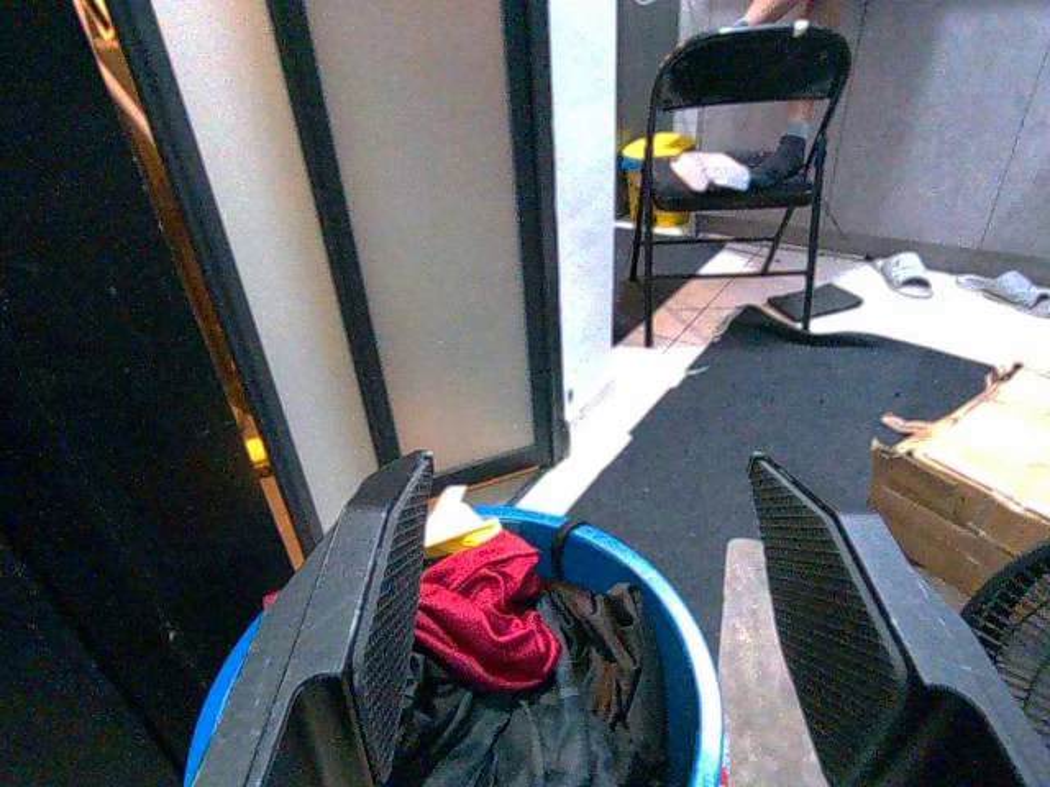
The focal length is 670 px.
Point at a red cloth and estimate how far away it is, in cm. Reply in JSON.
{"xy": [479, 623], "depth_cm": 42.2}
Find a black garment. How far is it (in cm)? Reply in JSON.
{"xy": [607, 632], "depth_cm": 46.5}
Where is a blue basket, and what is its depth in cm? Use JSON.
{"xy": [599, 561], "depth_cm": 48.7}
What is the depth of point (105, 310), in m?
0.358
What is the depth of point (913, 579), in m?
0.077
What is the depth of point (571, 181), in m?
1.102
